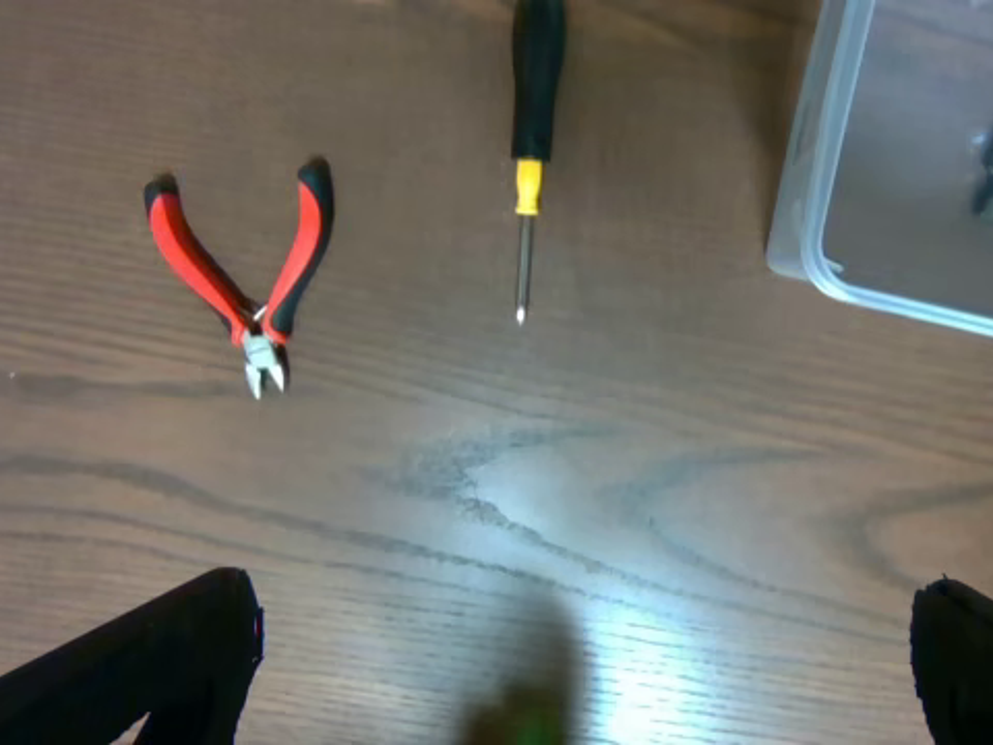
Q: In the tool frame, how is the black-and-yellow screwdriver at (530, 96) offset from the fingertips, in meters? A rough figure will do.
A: 0.03m to the left / 0.05m up / 0.25m forward
